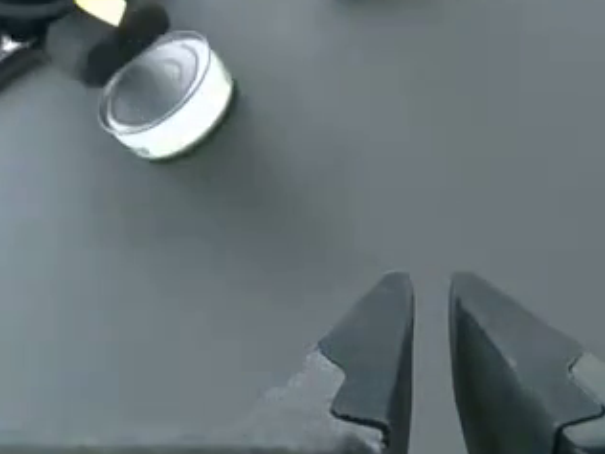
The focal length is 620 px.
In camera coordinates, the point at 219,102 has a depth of 40.4 cm.
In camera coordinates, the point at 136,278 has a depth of 37.2 cm.
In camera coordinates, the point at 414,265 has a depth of 28.8 cm.
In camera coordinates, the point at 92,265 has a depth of 39.6 cm.
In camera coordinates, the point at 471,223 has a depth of 28.5 cm.
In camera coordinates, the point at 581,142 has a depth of 27.9 cm.
